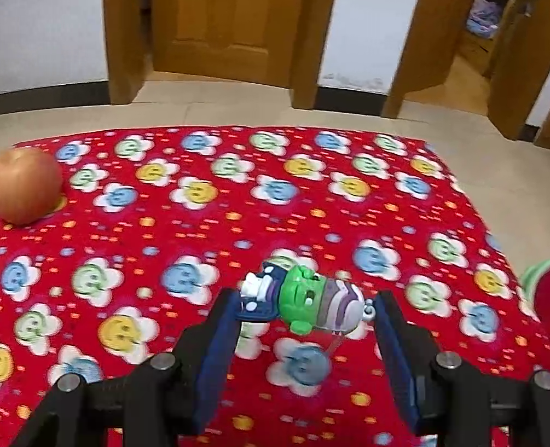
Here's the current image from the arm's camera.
[INFO] Distance (the apple located at (23, 185), point (428, 182)): 39.4cm
[INFO] the apple located at (23, 185) depth value: 22.2cm
[INFO] depth offset point (428, 182) relative to point (145, 210): 6.6cm
[INFO] point (338, 347) range from camera: 20.5cm
[INFO] the red flowered tablecloth located at (206, 243) camera depth: 25.5cm
